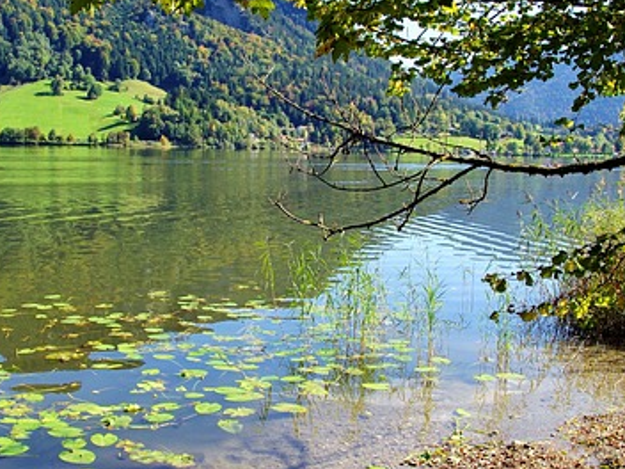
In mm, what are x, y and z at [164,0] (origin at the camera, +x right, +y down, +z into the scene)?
(-901, -1418, 4510)

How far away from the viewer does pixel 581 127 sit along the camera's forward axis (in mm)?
5676

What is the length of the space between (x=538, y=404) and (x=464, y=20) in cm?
804

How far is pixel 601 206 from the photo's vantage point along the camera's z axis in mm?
20941

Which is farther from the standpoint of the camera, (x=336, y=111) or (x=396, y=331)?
(x=396, y=331)

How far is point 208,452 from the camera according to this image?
936 cm

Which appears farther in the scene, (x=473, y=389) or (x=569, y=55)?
(x=473, y=389)

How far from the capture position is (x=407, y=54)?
17.6ft

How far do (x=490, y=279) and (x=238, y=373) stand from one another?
839cm

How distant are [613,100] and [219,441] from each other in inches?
242

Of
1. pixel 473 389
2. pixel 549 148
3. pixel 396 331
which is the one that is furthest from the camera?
pixel 396 331

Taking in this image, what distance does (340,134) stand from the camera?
525cm

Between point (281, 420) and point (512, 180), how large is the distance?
233ft

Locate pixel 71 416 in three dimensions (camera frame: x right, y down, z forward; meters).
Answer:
(-3.31, 2.50, 10.31)

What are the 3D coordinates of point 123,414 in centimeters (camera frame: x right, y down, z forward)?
(-263, 250, 1047)

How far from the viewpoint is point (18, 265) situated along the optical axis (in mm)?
23004

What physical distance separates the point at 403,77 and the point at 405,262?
21186mm

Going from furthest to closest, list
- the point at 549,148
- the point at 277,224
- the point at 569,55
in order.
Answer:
the point at 277,224 → the point at 549,148 → the point at 569,55

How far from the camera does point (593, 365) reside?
14.0 metres

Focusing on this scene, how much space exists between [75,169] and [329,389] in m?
70.1

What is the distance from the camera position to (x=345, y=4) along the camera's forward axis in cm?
478

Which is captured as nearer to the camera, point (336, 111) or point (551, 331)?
point (336, 111)

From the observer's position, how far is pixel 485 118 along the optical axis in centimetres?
867
